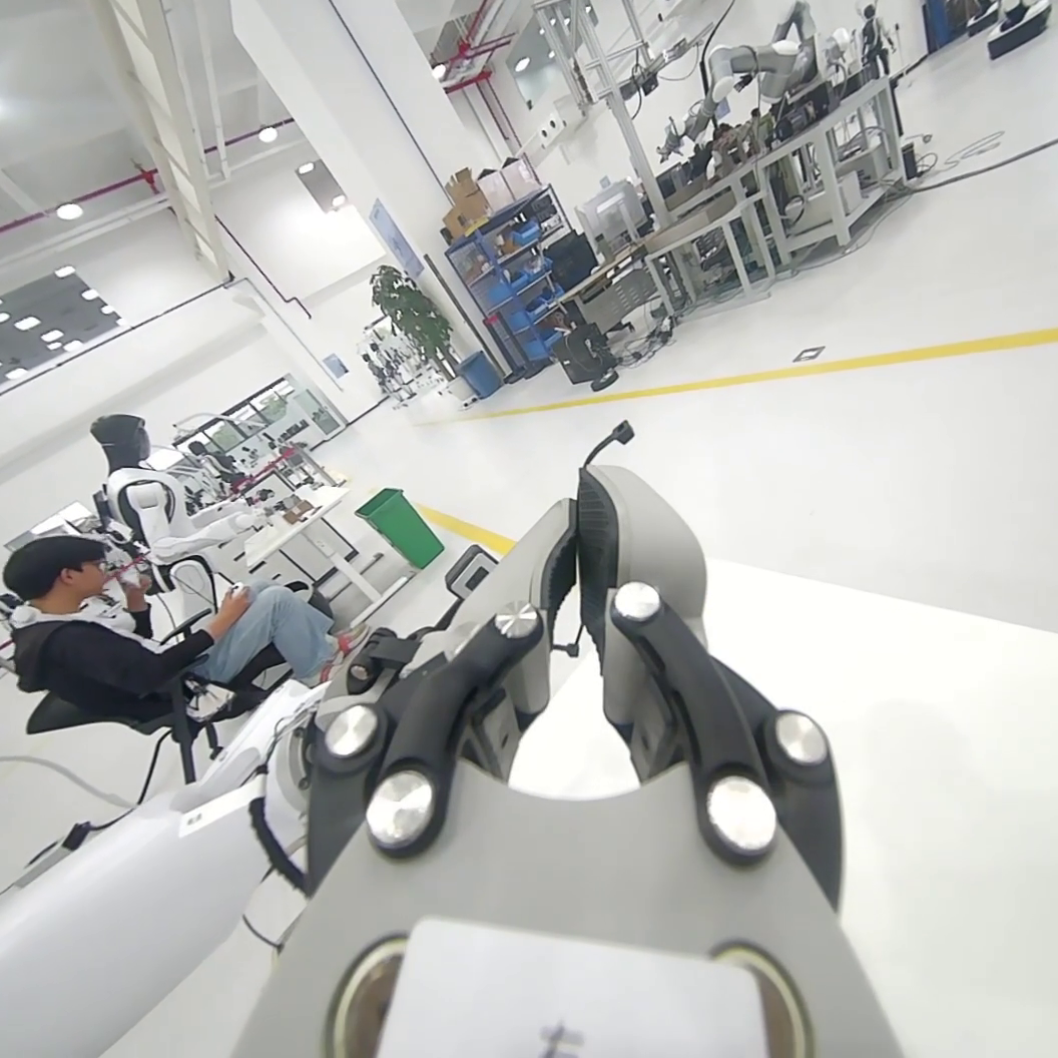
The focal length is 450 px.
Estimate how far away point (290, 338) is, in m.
6.08
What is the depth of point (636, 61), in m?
3.69
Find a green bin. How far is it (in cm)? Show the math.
Location: (388, 512)
Endpoints: (374, 497), (433, 559)
Span in pixels = √((433 - 374)² + (559 - 497)²) = 86 px
Real span ≈ 49.0 cm
Depth = focal length × real span / span in pixels = 450 × 49.0 / 86 = 256.4 cm
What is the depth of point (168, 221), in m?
5.69
